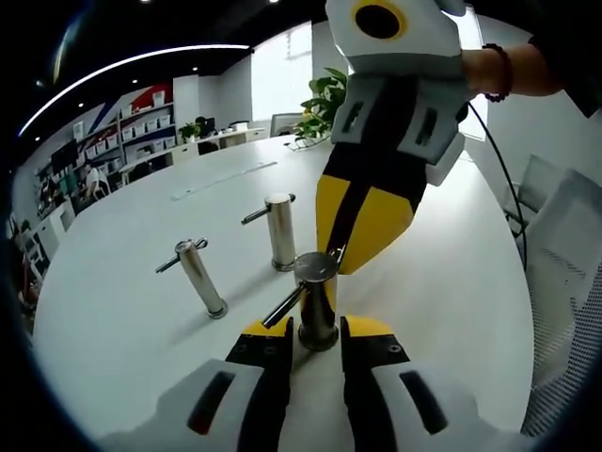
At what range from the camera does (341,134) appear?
0.107 m

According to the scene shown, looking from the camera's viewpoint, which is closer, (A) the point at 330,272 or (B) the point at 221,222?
(A) the point at 330,272

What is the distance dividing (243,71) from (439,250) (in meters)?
5.151

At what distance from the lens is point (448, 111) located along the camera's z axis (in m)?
0.072

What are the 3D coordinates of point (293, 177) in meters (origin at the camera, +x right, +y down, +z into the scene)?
(-0.041, -0.109, 0.406)

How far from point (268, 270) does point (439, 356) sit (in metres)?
0.157

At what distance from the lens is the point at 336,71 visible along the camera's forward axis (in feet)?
2.045

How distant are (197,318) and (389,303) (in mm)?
151

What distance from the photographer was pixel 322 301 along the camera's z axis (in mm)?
86

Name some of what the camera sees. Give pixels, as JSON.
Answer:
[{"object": "cotter pin", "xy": [279, 309]}]

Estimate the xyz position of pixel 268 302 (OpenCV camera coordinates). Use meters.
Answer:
(-0.034, 0.056, 0.143)

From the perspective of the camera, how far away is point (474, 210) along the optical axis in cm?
27.7

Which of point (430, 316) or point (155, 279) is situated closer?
point (430, 316)

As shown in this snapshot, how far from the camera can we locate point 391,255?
0.187 m

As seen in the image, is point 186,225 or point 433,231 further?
point 186,225

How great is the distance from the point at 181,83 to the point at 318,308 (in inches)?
233.22

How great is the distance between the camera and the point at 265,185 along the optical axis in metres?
0.371

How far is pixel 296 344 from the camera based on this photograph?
0.114 metres
